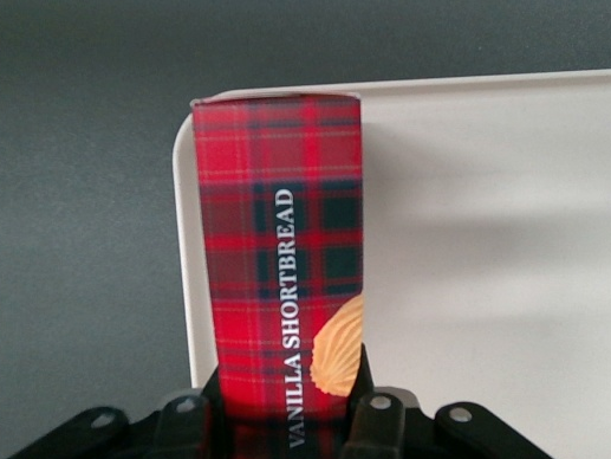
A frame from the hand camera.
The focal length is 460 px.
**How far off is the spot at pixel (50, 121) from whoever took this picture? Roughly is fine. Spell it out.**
Twenty-three centimetres.

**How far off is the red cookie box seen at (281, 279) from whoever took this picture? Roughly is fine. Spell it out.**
Twelve centimetres.

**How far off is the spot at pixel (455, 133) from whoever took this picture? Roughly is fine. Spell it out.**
Twenty-three centimetres.

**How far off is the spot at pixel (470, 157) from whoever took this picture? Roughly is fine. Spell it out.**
Twenty-three centimetres.

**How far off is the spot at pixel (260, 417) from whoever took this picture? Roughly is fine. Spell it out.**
Thirteen centimetres.

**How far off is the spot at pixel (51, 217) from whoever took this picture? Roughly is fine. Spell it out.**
Twenty-four centimetres.

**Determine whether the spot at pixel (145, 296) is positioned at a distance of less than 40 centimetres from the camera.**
Yep.

